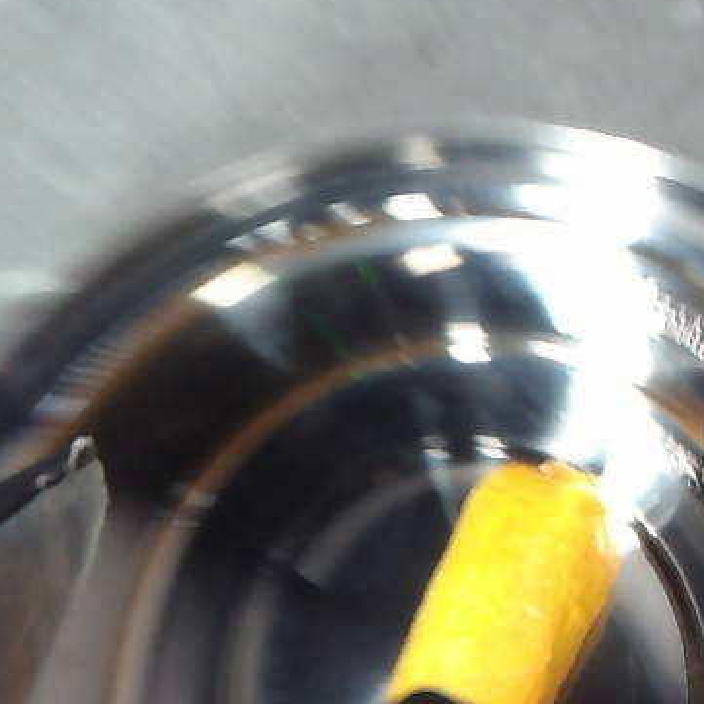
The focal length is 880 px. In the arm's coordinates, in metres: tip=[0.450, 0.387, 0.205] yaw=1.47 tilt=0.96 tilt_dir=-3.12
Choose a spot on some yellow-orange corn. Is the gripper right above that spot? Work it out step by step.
Yellow-orange corn: at (513, 591)
Going straight down, the gripper lands at: (476, 612)
Error right in the image: about 0.009 m
Error up in the image: about 0.004 m
Image right, in the arm's axes = (cos(yaw), sin(yaw)) = (cos(1.47), sin(1.47)) = (0.101, 0.995)
Image up, in the arm's axes = (-sin(yaw), cos(yaw)) = (-0.995, 0.101)
Move = error right * image right + error up * image up = 0.009 * (0.101, 0.995) + 0.004 * (-0.995, 0.101) = (-0.003, 0.009) m
New position = tip + move = (0.450, 0.387) + (-0.003, 0.009) = (0.447, 0.396) m
Distance to move = sqrt((-0.003)^2 + 0.009^2) = 0.009 m
Lined up (within 0.02 m)? 0.009 < 0.02, so yes
